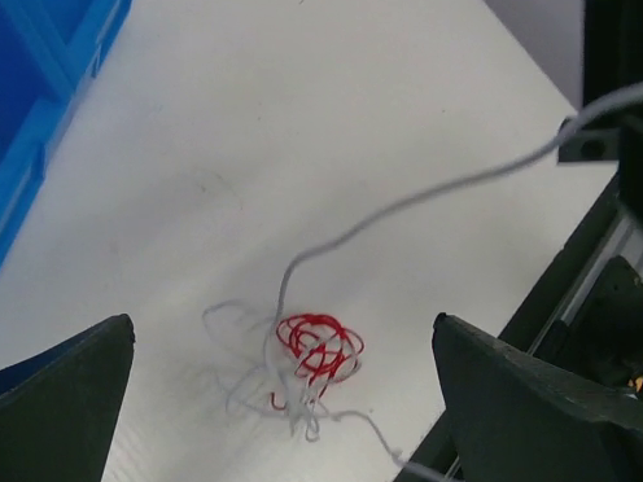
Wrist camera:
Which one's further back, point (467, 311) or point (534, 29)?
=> Point (534, 29).
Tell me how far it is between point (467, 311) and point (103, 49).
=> 333 millimeters.
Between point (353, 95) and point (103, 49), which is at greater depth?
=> Point (353, 95).
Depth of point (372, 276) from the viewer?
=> 393 millimeters.
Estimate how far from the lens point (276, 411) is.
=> 310 millimeters.
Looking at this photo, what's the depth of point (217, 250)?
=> 337 millimeters.
